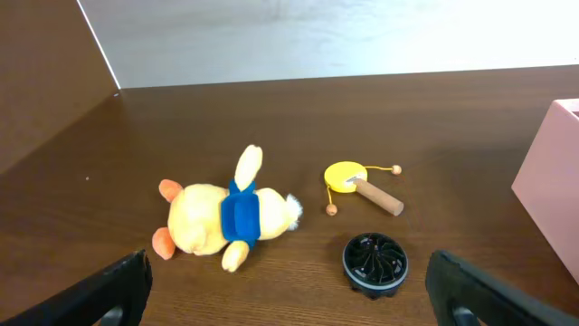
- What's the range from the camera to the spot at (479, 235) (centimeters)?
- ~27.1 centimeters
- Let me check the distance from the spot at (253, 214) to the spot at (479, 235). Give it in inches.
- ~8.3 inches
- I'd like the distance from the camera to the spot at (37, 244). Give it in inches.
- ~13.0 inches
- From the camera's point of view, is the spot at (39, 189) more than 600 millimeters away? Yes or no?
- No
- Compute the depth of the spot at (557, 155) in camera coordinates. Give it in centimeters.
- ~24.5 centimeters
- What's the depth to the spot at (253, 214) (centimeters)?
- ~26.6 centimeters
